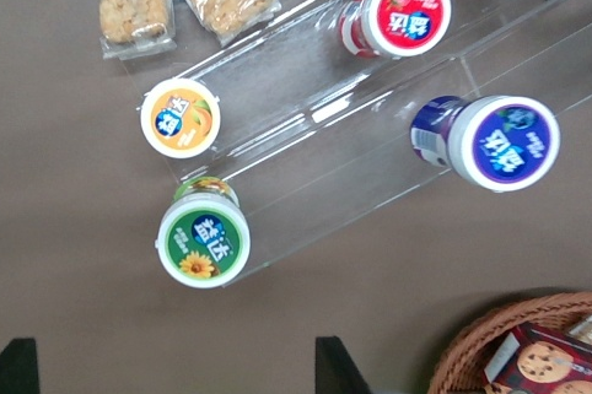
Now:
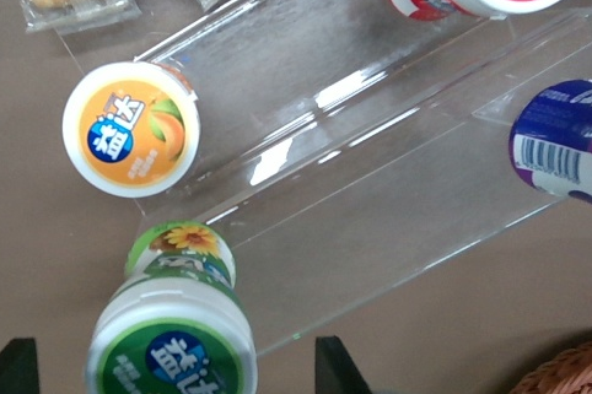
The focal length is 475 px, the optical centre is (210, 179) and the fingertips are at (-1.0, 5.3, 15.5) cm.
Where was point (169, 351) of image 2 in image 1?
[204, 226]
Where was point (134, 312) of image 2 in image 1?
[185, 205]
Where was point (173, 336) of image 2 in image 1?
[206, 218]
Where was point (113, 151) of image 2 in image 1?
[170, 129]
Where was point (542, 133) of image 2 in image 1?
[422, 125]
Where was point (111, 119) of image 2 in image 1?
[169, 110]
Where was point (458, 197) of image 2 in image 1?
[380, 167]
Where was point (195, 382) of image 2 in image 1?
[217, 244]
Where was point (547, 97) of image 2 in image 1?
[428, 105]
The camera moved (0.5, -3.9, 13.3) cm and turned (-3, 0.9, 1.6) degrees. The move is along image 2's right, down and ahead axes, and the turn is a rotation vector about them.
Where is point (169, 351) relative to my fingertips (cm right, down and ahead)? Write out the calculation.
In image 1: (204, 226)
Lens distortion: small
Corrected for the turn = (204, 226) rotated by (3, -0.9, -1.6) degrees = (198, 201)
Disparity in y = 201 - 351 = -150 px
Pixels from centre = 201 - 179 = 22 px
Depth = (focal length · move down - pixels from centre · move ahead) / disparity = (475 · (-3.9) - 22 · 13.3) / (-150) = (-1852.5 - 292.6) / (-150) = -2145.1 / (-150) = 14.3 cm
Right of the camera = (x - centre x) · depth / focal length = (169 - 210) · 14.3 / 475 = -1.2 cm
Down from the camera = (y - centre y) · depth / focal length = (351 - 179) · 14.3 / 475 = 5.2 cm
Offset = (right, down, depth) - fingertips = (-1.2, 5.2, 14.3) - (-1.0, 5.3, 15.5) = (-0.2, -0.1, -1.2) cm
Between the fingers? yes
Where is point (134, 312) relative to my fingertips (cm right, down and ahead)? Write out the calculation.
In image 1: (185, 205)
Lens distortion: small
Corrected for the turn = (185, 205) rotated by (3, -0.9, -1.6) degrees = (178, 181)
Disparity in y = 181 - 312 = -131 px
Pixels from centre = 181 - 179 = 2 px
Depth = (focal length · move down - pixels from centre · move ahead) / disparity = (475 · (-3.9) - 2 · 13.3) / (-131) = (-1852.5 - 26.6) / (-131) = -1879.1 / (-131) = 14.3 cm
Right of the camera = (x - centre x) · depth / focal length = (134 - 210) · 14.3 / 475 = -2.3 cm
Down from the camera = (y - centre y) · depth / focal length = (312 - 179) · 14.3 / 475 = 4.0 cm
Offset = (right, down, depth) - fingertips = (-2.3, 4.0, 14.3) - (-1.0, 5.3, 15.5) = (-1.3, -1.3, -1.2) cm
Between the fingers? maybe
